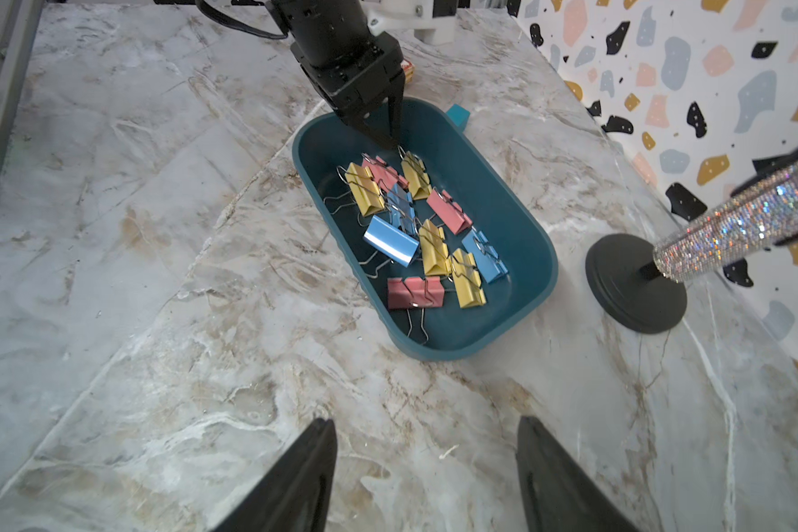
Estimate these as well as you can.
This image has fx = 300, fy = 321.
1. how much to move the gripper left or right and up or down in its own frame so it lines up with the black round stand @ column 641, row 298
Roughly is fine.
Go 23 cm to the right and 9 cm down.
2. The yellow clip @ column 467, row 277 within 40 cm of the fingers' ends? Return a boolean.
True
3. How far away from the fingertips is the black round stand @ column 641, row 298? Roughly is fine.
That's about 32 cm.
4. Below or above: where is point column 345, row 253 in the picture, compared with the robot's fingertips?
In the picture, point column 345, row 253 is above the robot's fingertips.
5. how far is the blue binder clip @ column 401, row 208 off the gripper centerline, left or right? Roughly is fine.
About 3 cm to the left, I think.
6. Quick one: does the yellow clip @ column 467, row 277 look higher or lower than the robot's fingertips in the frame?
The yellow clip @ column 467, row 277 is higher in the frame.
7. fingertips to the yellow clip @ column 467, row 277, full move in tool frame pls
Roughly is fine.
The fingertips will meet the yellow clip @ column 467, row 277 after a gripper-frame move of 4 cm to the right, 5 cm down and 19 cm forward.
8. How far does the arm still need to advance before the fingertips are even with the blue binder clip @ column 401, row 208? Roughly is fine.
Close to 25 cm.
